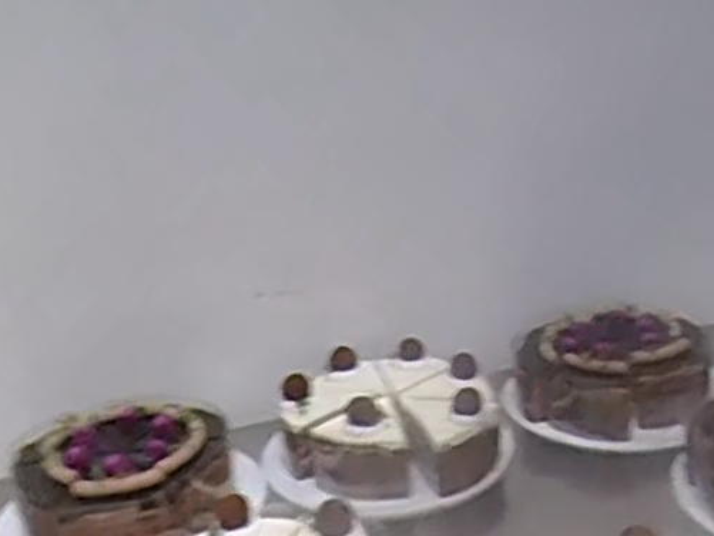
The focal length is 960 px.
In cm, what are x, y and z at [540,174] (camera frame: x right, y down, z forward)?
(19.6, -9.9, 101.0)

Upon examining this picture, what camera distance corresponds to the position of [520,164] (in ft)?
3.312

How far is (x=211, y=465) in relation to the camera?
29.29 inches

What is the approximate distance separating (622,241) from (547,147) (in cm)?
15.0

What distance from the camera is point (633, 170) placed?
92.6 centimetres

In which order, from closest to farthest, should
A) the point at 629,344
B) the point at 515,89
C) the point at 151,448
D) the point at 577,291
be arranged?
the point at 151,448
the point at 629,344
the point at 515,89
the point at 577,291

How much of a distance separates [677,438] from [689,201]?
10.26 inches

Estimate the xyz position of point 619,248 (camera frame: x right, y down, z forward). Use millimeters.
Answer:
(290, -21, 1044)

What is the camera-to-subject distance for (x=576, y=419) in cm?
80.0

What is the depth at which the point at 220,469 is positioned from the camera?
2.462ft

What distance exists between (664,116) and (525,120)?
162mm

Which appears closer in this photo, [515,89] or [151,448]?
[151,448]

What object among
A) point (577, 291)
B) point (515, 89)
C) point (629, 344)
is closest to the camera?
point (629, 344)

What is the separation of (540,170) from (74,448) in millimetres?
545

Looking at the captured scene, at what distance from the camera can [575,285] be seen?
113.1 centimetres

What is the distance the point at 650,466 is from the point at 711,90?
0.331 m

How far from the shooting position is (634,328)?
829 millimetres

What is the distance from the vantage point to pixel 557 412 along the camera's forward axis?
0.807m

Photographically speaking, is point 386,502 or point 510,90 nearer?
point 386,502

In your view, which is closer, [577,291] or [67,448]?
[67,448]

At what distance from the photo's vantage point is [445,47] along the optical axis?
36.51 inches

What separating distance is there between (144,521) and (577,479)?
0.398 m

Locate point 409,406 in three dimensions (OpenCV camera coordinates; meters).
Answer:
(0.043, 0.112, 0.770)
